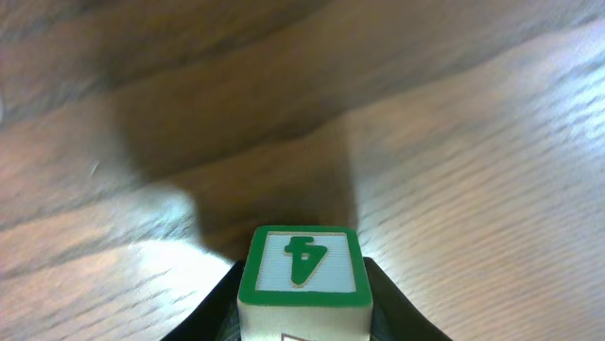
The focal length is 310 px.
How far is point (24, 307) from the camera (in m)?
0.091
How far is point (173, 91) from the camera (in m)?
0.072
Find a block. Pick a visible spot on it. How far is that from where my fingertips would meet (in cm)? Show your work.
Where the fingertips would meet: pixel (299, 282), depth ~ 9.5 cm
Block: pixel (305, 294), depth ~ 6.7 cm
Forward = object depth - fingertip depth = 6.7 - 9.5 = -2.8 cm
Right of the fingertips ~ 0.2 cm
Down from the fingertips ~ -0.7 cm
Distance = sqrt(forward**2 + right**2 + down**2) = sqrt((-2.8)**2 + 0.2**2 + (-0.7)**2) = 2.9 cm
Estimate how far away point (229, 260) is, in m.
0.095
